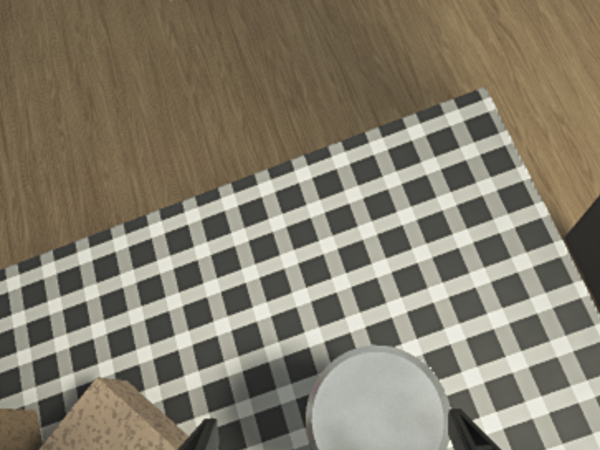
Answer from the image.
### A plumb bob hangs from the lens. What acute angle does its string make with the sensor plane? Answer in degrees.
66

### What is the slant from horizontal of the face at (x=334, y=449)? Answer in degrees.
0

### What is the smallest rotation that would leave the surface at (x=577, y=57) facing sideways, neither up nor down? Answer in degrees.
90

